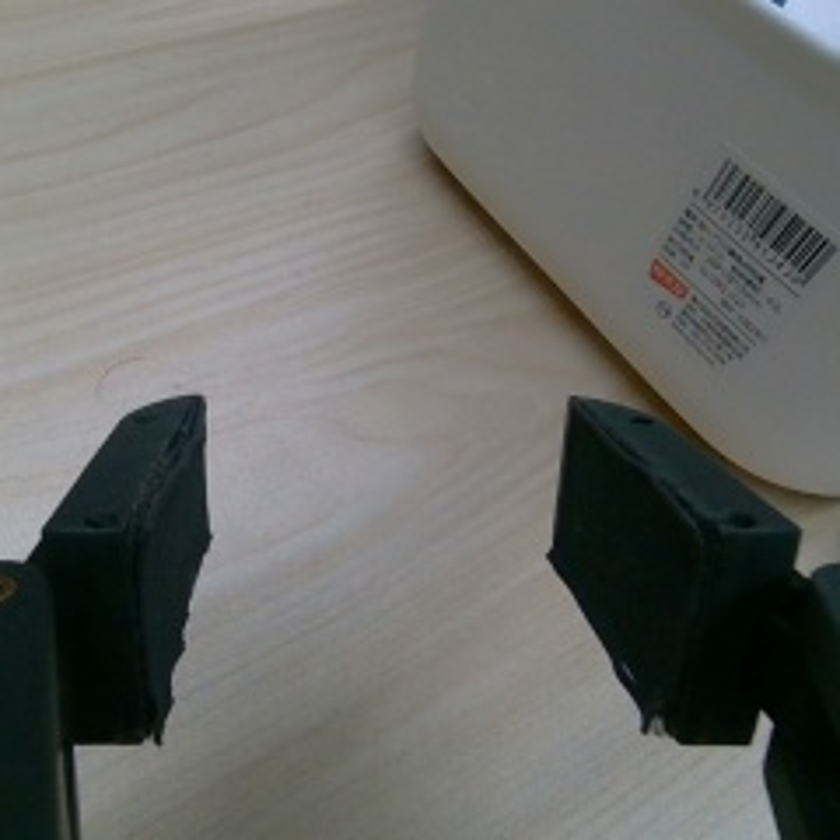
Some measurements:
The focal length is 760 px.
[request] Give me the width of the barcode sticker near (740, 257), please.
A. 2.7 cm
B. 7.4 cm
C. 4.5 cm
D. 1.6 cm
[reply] A
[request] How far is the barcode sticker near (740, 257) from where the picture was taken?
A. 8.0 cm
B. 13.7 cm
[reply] B
